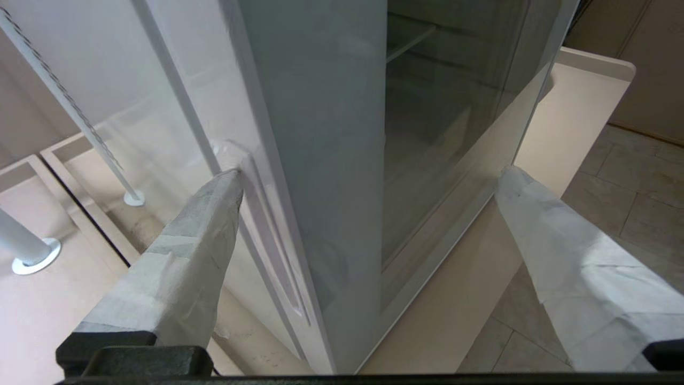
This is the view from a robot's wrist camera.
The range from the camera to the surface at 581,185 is 172.9 cm.
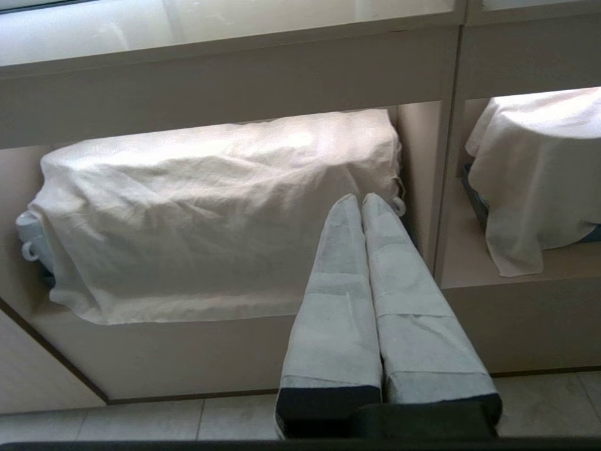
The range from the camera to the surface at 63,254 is 83.3 cm.
